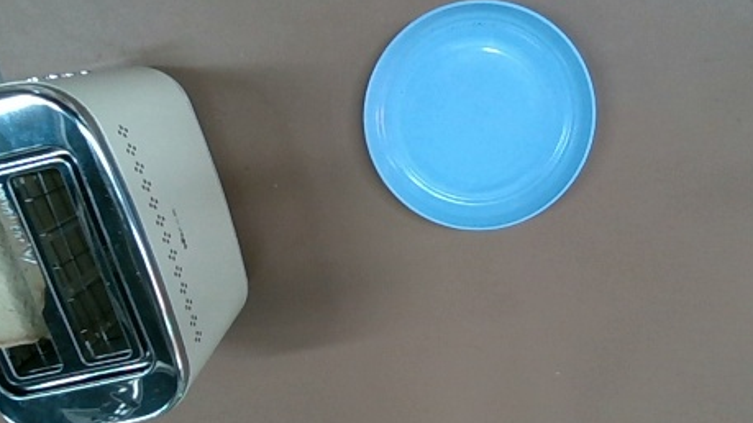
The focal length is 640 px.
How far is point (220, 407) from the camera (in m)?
0.659
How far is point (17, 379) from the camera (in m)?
0.447
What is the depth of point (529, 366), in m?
0.638
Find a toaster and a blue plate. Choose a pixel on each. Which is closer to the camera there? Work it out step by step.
Toaster: at (92, 163), depth ≈ 40.1 cm
Blue plate: at (479, 100), depth ≈ 55.7 cm
Depths: 40.1 < 55.7
Closer: toaster
